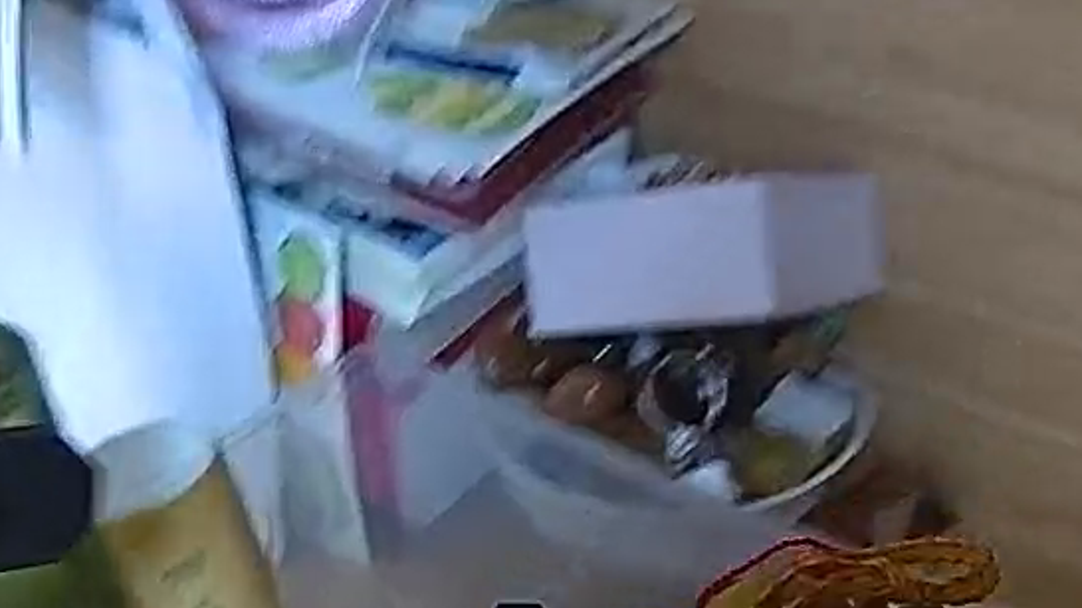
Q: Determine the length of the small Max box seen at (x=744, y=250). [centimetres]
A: 9.7 cm
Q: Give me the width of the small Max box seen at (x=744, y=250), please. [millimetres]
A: 34 mm
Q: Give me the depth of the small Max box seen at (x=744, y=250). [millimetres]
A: 288 mm
